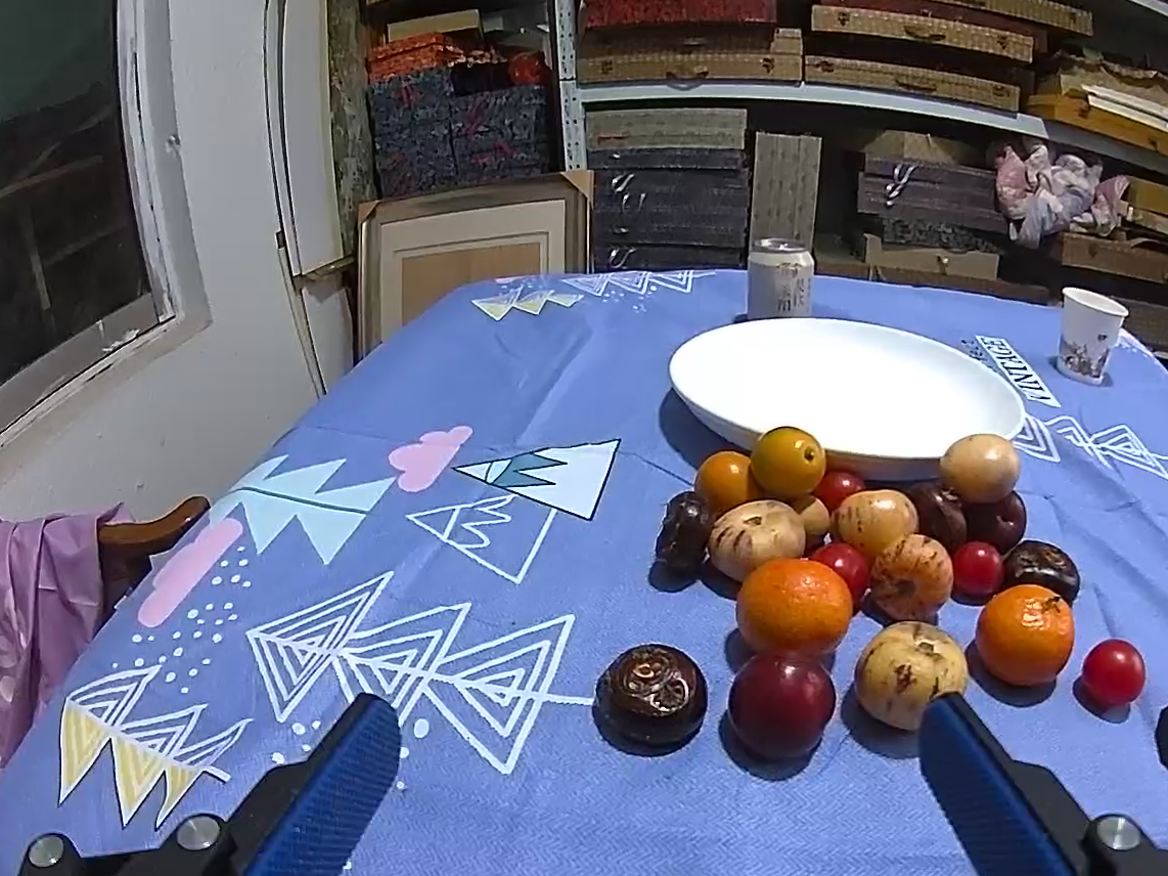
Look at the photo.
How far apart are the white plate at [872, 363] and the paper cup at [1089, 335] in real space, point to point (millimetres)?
about 244 millimetres

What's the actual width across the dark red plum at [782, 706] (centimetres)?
about 3.8 centimetres

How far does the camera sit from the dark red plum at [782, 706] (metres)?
about 0.211 metres

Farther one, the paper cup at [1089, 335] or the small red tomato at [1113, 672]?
the paper cup

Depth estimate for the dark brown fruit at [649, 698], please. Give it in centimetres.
about 22.6 centimetres

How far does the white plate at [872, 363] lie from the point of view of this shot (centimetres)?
about 50.9 centimetres

